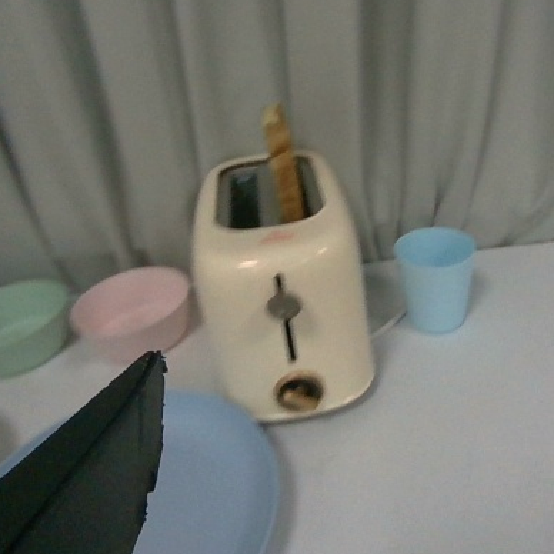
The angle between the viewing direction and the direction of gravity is 57°.
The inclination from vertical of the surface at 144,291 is 30°.
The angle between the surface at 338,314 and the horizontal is 85°.
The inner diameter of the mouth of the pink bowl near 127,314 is 104 millimetres.
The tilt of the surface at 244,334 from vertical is 3°.
